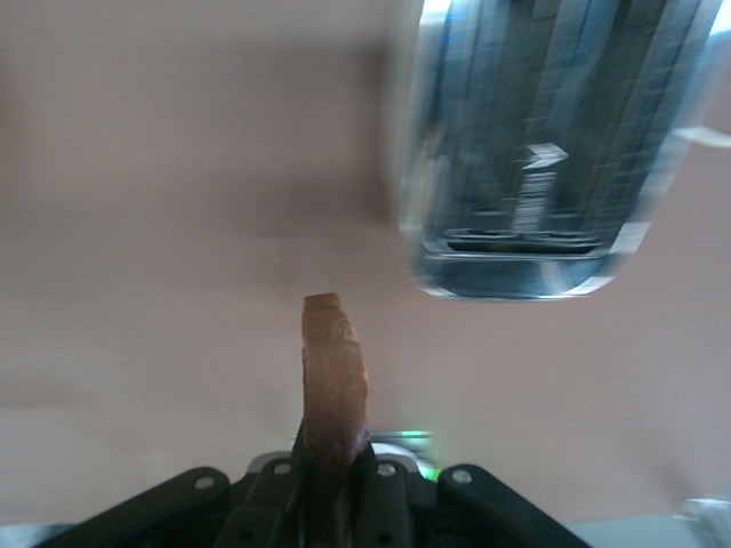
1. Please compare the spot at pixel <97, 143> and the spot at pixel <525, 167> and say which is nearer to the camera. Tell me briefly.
Closer: the spot at pixel <525, 167>
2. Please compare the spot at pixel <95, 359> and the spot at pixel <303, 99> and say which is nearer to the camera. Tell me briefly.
Closer: the spot at pixel <303, 99>
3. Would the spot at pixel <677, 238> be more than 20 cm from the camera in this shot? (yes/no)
Yes.
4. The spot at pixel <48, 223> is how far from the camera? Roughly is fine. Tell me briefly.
Estimated at 46 cm.
